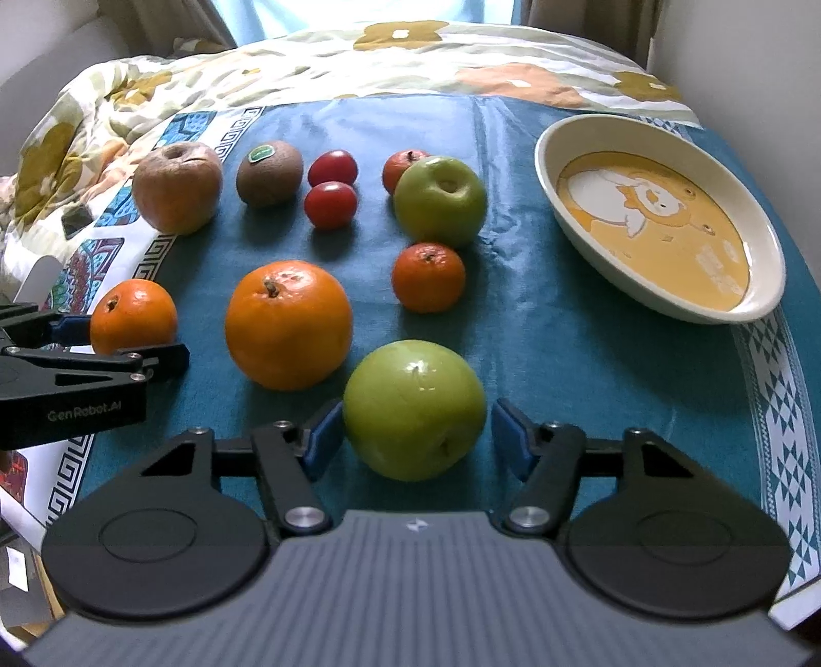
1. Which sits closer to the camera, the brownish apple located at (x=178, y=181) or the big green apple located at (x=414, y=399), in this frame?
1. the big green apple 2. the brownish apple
1
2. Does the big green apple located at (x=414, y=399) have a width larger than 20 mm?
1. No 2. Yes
2
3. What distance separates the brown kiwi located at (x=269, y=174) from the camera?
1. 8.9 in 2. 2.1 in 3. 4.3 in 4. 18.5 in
1
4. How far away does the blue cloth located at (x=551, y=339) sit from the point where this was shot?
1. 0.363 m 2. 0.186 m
2
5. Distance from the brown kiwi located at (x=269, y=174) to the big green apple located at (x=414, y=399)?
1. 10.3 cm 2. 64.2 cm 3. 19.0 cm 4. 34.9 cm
3
